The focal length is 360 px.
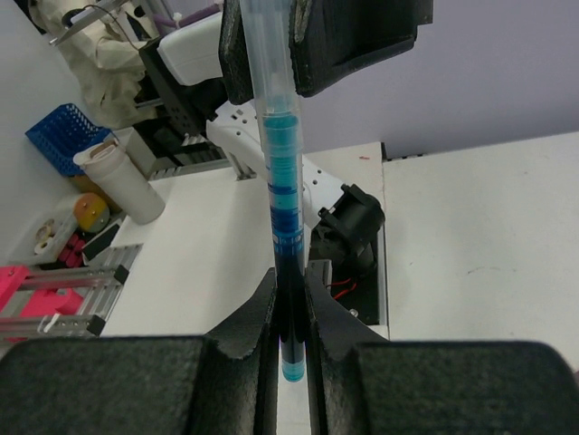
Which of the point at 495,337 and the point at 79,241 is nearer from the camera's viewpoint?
the point at 495,337

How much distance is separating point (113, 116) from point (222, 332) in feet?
5.51

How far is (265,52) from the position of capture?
0.248 ft

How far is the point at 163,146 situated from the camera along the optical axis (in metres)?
1.93

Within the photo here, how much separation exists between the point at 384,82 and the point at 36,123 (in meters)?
2.22

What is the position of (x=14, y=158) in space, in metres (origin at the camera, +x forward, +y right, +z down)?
(1.949, -1.568, -0.360)

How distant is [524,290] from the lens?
18.09 inches

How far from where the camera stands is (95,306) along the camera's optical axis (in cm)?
68.7

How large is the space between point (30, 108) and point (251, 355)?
8.555 feet

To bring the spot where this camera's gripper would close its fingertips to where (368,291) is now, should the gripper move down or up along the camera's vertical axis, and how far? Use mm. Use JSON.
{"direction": "down", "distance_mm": 81}

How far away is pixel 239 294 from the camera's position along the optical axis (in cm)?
59.3

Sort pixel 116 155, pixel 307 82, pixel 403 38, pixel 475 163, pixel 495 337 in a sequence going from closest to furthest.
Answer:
pixel 307 82 → pixel 403 38 → pixel 495 337 → pixel 475 163 → pixel 116 155

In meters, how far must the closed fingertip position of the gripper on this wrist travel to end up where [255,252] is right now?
0.50

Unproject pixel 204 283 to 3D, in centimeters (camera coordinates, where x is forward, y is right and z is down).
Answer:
(63.4, -16.5, 10.7)

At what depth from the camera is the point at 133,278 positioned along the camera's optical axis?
0.70 m

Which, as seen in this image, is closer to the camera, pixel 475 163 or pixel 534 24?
pixel 534 24

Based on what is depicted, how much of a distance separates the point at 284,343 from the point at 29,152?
97.89 inches

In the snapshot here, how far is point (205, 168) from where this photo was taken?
2.876 ft

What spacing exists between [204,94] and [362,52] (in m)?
0.38

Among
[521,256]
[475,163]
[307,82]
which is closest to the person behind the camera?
[307,82]

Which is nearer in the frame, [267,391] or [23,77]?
[267,391]

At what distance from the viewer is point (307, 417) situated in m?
0.44

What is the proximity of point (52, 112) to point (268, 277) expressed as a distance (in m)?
2.54

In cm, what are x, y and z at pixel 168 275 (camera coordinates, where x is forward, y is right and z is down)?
(67.5, -24.3, 9.9)

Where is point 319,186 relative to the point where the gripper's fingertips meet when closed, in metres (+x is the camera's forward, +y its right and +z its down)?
(0.299, 0.030, -0.064)

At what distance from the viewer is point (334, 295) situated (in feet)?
1.73

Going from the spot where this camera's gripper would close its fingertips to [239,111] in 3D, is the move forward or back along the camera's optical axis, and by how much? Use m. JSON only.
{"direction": "forward", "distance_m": 0.306}
